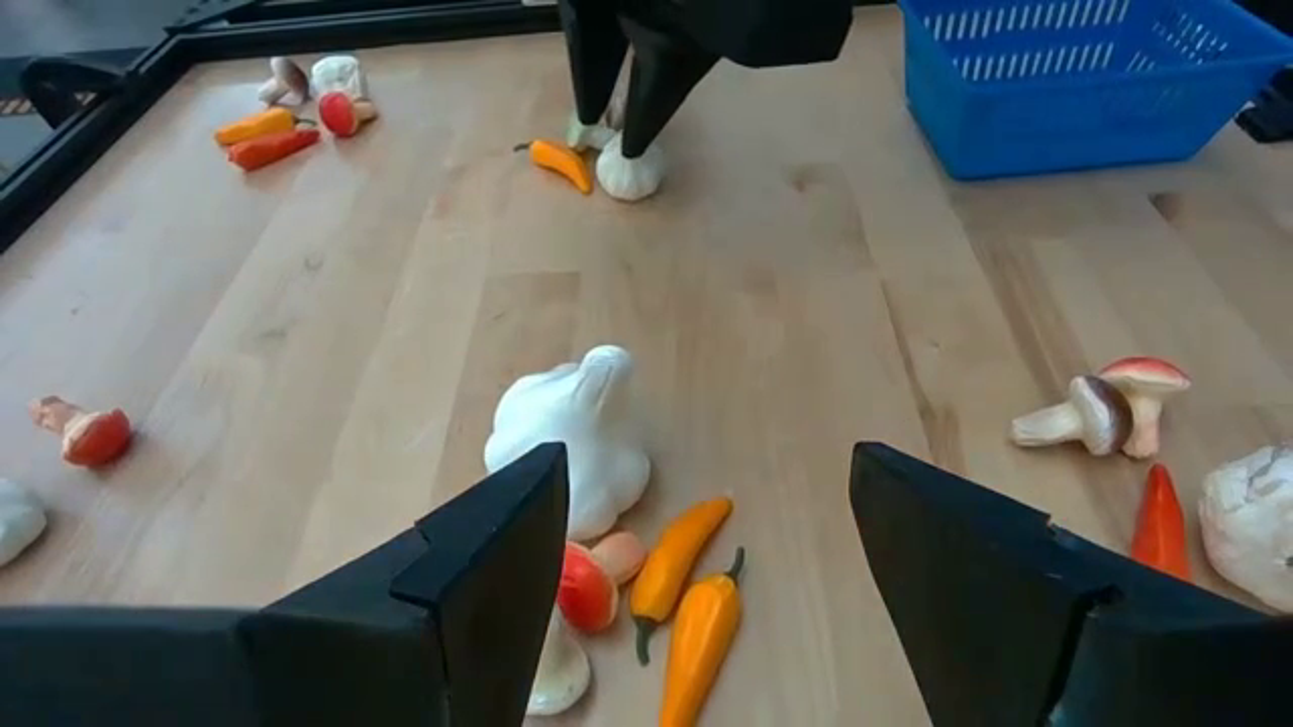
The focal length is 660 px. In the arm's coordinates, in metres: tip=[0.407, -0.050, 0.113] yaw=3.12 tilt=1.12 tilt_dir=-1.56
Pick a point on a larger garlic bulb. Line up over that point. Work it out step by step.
Larger garlic bulb: pixel (1245, 505)
Where the gripper would land: (716, 700)
Offset right in the picture: about 0.152 m
Offset up in the picture: about 0.038 m
Picture right, in the arm's axes = (cos(yaw), sin(yaw)) = (cos(3.12), sin(3.12)) = (-1.000, 0.022)
Picture up, in the arm's axes = (-sin(yaw), cos(yaw)) = (-0.022, -1.000)
Move = offset right * picture right + offset up * picture up = 0.152 * (-1.000, 0.022) + 0.038 * (-0.022, -1.000) = (-0.153, -0.035) m
Goal = tip + move = (0.407, -0.050) + (-0.153, -0.035) = (0.254, -0.085) m
Distance to move = sqrt((-0.153)^2 + (-0.035)^2) = 0.157 m
Lined up before the move (within 0.02 m)? 0.157 >= 0.02, so no
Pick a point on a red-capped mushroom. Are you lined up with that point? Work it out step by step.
Red-capped mushroom: pixel (91, 431)
Where the gripper would land: (716, 700)
Offset right in the picture: about -0.244 m
Offset up in the picture: about 0.102 m
Picture right, in the arm's axes = (cos(yaw), sin(yaw)) = (cos(3.12), sin(3.12)) = (-1.000, 0.022)
Picture up, in the arm's axes = (-sin(yaw), cos(yaw)) = (-0.022, -1.000)
Move = offset right * picture right + offset up * picture up = -0.244 * (-1.000, 0.022) + 0.102 * (-0.022, -1.000) = (0.242, -0.107) m
Goal = tip + move = (0.407, -0.050) + (0.242, -0.107) = (0.649, -0.157) m
Distance to move = sqrt(0.242^2 + (-0.107)^2) = 0.265 m
Lined up (within 0.02 m)? 0.265 >= 0.02, so no
